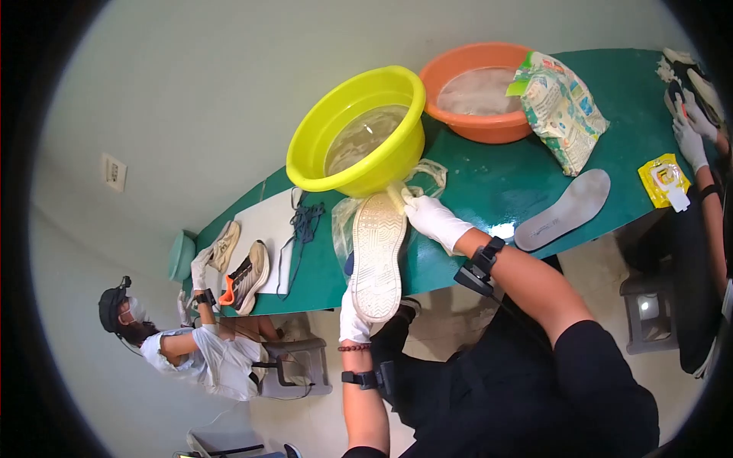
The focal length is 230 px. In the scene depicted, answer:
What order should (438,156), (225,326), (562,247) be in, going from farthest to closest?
(225,326) > (438,156) > (562,247)

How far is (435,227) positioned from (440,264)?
9.8 cm

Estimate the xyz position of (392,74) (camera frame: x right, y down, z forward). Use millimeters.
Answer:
(20, -405, 527)

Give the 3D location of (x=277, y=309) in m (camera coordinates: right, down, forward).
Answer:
(-0.328, 0.250, 0.626)

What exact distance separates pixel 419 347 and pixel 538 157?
3.138 ft

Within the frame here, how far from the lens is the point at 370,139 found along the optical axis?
610mm

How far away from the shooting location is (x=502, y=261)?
1.009 ft

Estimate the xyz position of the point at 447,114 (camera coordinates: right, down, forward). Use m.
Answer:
(0.120, -0.218, 0.408)

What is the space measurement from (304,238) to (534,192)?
596mm

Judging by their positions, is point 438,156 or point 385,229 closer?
point 385,229

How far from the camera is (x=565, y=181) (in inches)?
14.59

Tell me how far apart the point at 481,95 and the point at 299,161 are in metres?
0.510

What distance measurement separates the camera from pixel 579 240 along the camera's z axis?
1.080 feet

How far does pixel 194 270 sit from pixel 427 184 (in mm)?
916

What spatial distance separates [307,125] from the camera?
595mm

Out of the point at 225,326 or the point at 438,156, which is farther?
the point at 225,326

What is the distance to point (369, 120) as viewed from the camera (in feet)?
2.098

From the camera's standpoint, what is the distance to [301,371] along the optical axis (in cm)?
134.8

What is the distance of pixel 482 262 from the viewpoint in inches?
13.06

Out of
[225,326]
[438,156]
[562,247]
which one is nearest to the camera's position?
[562,247]

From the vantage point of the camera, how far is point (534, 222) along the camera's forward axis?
0.380m

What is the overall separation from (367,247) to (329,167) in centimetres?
31.2
